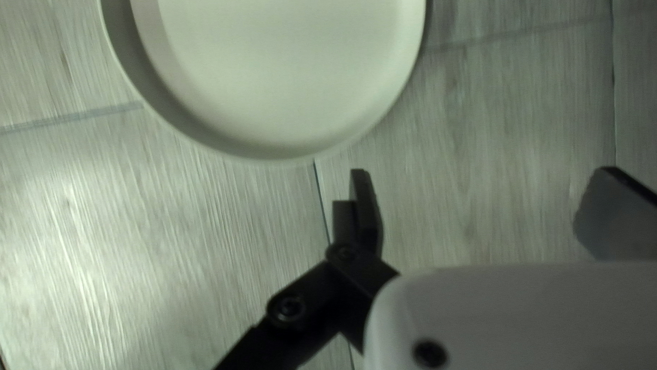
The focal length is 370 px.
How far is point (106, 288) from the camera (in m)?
0.33
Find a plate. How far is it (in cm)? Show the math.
Location: (273, 75)
Opposite edges: (130, 80), (407, 80)
Size in pixels = 407 - 130 = 277 px
Actual size ≈ 22.5 cm
Depth = focal length * actual size / size in pixels = 370 * 22.5 / 277 = 30.1 cm
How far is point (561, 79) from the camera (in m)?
0.36
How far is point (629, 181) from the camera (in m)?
0.13
